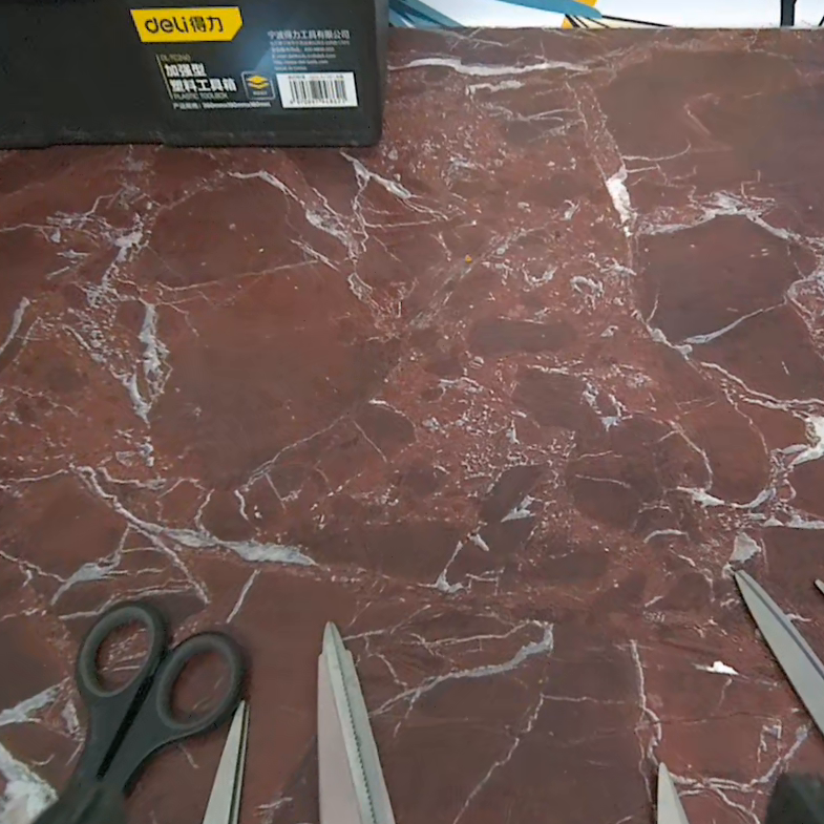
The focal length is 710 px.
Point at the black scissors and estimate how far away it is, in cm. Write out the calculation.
Pixel: (134, 726)
Edges: (77, 682), (221, 722)
Span in pixels = sqrt((221 - 77)**2 + (722 - 682)**2) = 149 px
Real span ~ 5.7 cm
Distance from the camera = focal length * real span / span in pixels = 710 * 5.7 / 149 = 27.2 cm
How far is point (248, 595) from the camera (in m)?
0.279
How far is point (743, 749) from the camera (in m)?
0.250
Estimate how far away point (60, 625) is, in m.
0.273
